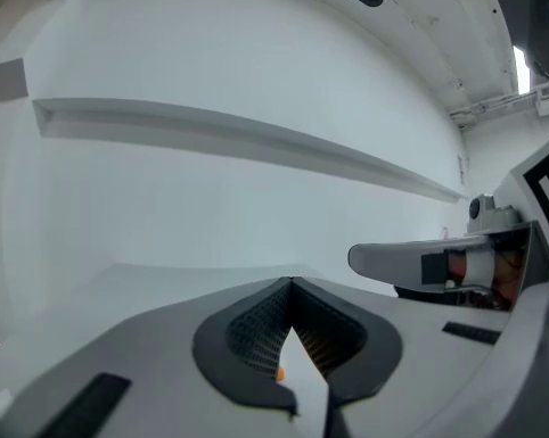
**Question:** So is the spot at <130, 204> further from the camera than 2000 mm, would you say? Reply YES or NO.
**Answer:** NO.

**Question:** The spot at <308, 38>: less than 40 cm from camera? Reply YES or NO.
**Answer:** NO.

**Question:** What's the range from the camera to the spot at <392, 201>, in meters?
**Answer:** ~1.358 m.

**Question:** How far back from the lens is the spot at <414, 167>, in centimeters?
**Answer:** ~126.9 cm.

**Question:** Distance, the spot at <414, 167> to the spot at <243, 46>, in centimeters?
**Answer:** ~169.6 cm.

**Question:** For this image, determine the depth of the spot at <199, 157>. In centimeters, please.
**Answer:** ~80.7 cm.

